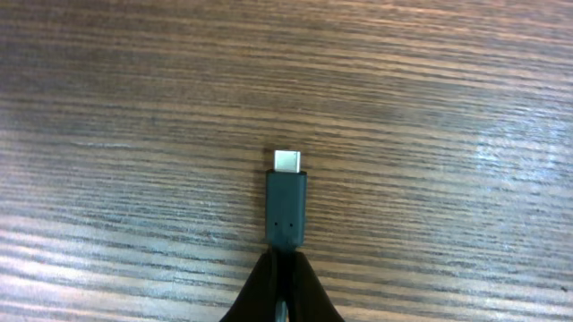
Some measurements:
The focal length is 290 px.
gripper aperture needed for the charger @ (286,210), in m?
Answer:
0.012 meters.
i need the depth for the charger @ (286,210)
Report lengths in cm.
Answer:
8.8 centimeters.
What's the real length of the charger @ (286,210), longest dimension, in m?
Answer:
0.031 meters.
